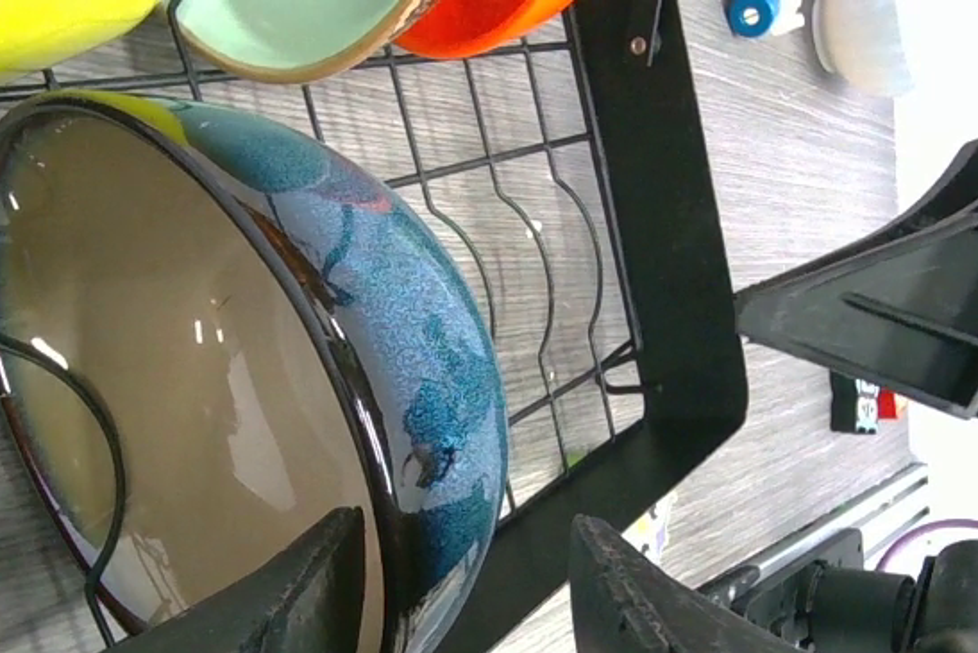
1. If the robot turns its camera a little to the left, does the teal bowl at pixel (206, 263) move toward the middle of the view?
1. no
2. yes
2.
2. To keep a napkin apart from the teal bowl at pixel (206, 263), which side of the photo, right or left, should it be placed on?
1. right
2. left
1.
